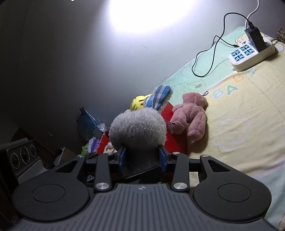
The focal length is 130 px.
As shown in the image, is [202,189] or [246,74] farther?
[246,74]

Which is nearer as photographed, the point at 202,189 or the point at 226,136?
the point at 202,189

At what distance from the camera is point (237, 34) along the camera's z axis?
15.67 inches

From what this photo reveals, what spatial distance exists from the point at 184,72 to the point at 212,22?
316 mm

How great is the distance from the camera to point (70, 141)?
59.12 inches

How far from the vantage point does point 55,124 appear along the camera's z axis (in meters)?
1.31

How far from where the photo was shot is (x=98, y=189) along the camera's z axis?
0.05 m

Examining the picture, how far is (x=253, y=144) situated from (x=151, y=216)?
0.25 metres

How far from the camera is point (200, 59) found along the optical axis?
546mm

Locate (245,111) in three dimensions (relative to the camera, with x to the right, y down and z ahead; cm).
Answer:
(23.2, -0.8, 23.4)

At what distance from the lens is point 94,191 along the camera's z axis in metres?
0.05

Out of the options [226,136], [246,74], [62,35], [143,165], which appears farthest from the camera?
[62,35]

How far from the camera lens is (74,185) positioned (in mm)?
52

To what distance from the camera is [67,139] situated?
1.48 meters

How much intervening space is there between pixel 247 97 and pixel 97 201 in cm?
34.7

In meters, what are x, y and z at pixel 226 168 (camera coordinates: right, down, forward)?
(0.051, 0.033, 0.065)

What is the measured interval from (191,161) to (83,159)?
76 mm

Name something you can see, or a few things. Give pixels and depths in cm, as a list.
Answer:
- pink teddy bear (191, 115): 30.7 cm
- yellow baby blanket (240, 115): 24.0 cm
- red box (175, 140): 29.7 cm
